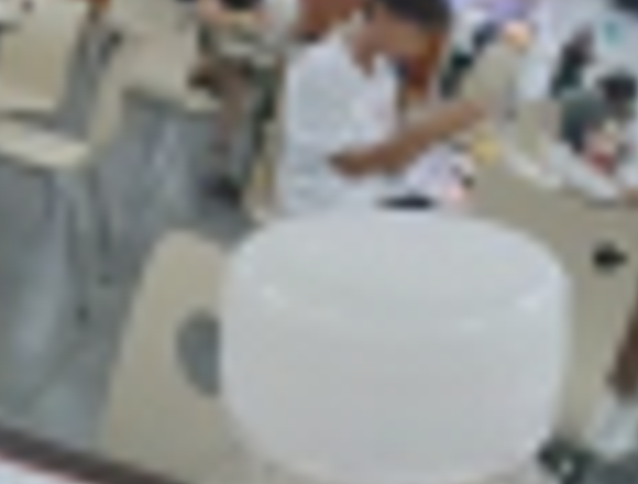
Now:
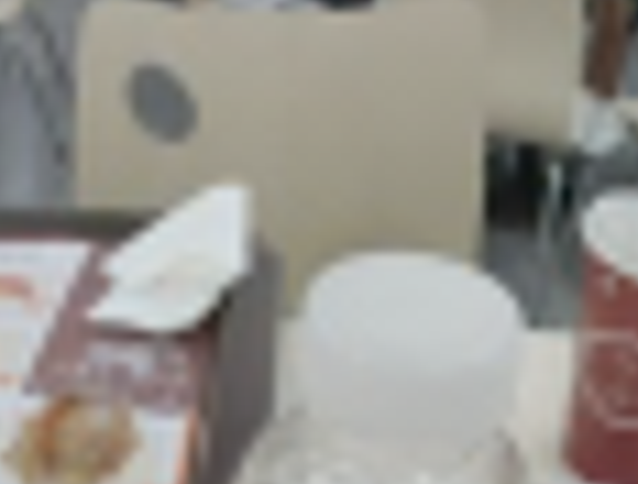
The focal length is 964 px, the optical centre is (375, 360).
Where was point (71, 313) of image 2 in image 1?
out of view
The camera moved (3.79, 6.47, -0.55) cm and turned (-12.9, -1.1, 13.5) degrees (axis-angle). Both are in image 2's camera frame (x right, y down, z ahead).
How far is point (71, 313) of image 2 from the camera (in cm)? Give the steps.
In image 1: out of view, so can't triangulate
Estimated depth ≈ 53.6 cm
